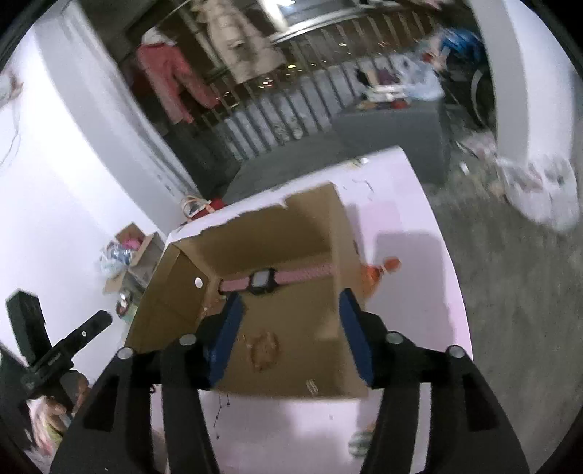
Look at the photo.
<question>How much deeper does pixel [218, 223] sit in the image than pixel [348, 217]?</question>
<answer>In this image, pixel [218, 223] is behind pixel [348, 217] by roughly 8.1 in.</answer>
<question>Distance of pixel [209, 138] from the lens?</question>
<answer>The camera's distance to pixel [209, 138] comes out to 86.1 in.</answer>
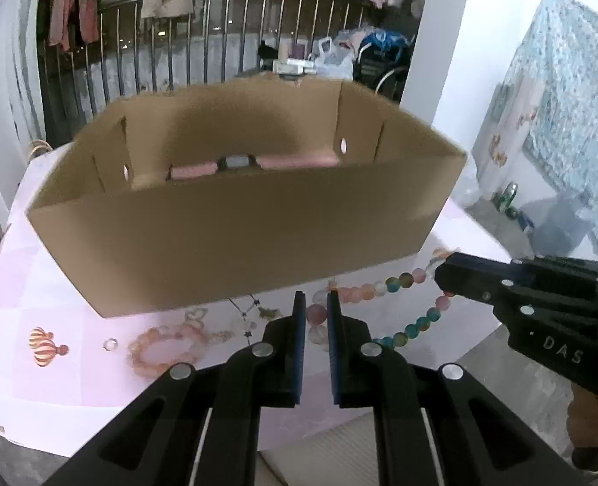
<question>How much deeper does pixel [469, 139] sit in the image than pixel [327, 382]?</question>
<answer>In this image, pixel [469, 139] is behind pixel [327, 382] by roughly 42.2 in.</answer>
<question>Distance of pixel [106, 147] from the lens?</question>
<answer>The camera's distance to pixel [106, 147] comes out to 8.3 in.</answer>
